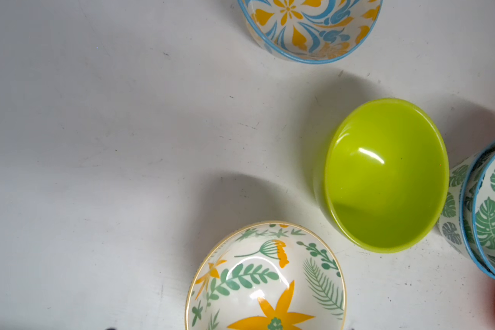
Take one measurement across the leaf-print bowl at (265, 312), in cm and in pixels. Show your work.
Actual span ≈ 12.0 cm
Edge pixels: (185, 309), (345, 309)
Span in the image = 345 − 185 = 160 px
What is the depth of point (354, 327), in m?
0.260
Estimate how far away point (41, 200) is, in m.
0.201
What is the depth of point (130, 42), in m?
0.209
